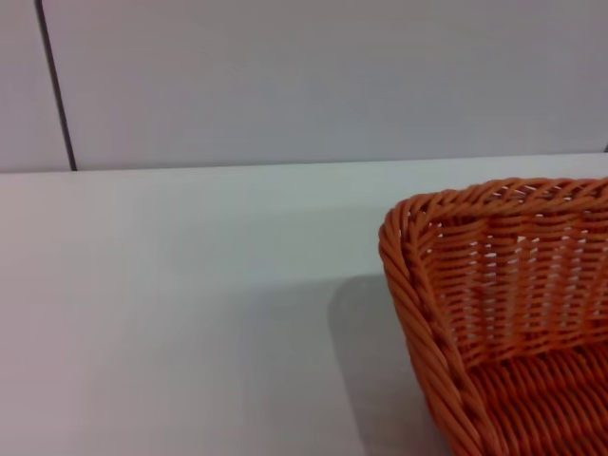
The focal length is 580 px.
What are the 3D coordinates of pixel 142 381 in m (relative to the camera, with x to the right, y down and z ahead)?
(-0.080, 0.078, 0.302)

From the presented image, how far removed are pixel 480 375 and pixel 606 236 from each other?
10.2 cm

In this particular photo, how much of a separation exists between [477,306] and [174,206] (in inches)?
8.57

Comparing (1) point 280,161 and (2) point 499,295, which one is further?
(1) point 280,161

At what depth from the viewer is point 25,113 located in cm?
40.0

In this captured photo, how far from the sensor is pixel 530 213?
0.305m

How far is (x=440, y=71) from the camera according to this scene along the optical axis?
1.448ft

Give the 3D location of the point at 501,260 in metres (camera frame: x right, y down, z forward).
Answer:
(0.108, 0.016, 0.311)

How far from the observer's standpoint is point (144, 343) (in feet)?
1.056

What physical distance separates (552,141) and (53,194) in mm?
410

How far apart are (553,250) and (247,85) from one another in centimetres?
23.4

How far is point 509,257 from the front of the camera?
0.311 meters

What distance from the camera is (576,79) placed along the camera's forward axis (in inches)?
18.55

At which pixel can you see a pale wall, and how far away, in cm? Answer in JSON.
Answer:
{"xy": [304, 75], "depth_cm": 42.2}

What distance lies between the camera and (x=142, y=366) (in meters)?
0.310

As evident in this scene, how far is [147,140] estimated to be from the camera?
17.16 inches

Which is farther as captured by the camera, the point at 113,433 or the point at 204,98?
the point at 204,98
